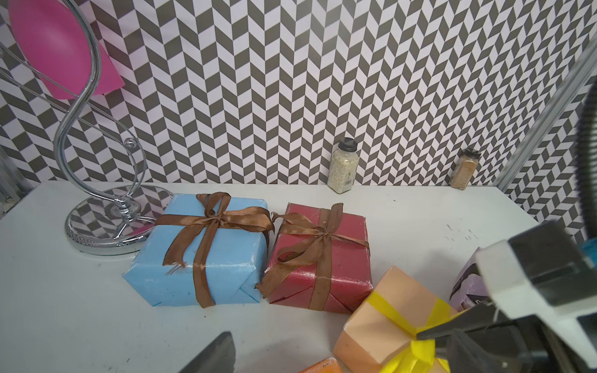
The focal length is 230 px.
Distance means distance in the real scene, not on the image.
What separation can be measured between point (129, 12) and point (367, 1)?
379 mm

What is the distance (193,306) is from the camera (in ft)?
1.047

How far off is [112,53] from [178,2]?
13.0cm

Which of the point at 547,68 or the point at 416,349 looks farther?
the point at 547,68

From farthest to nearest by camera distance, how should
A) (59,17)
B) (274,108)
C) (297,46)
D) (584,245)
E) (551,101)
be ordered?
(551,101) → (274,108) → (297,46) → (59,17) → (584,245)

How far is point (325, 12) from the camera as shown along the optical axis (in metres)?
0.420

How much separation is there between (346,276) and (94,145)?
52.4 cm

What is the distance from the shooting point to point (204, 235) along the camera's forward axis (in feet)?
1.025

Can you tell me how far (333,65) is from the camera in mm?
467

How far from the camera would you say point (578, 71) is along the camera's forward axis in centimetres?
52.0

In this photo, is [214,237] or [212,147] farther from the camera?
[212,147]

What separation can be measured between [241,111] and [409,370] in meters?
0.478

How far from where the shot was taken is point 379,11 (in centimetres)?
42.3

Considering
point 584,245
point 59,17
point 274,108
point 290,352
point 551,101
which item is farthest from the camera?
point 551,101

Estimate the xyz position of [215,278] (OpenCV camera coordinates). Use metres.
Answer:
(-0.100, 0.108, 0.290)

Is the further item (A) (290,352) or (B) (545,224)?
(A) (290,352)

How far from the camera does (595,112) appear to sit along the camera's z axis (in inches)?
4.04

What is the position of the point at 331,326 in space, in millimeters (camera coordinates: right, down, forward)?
(47, 184, 306)

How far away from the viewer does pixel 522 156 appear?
2.098 feet

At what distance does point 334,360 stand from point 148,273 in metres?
0.225

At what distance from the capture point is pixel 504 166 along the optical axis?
663 mm

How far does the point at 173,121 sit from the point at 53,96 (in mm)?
155

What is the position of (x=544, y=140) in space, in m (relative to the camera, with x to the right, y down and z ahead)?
(0.717, -0.128, 0.595)
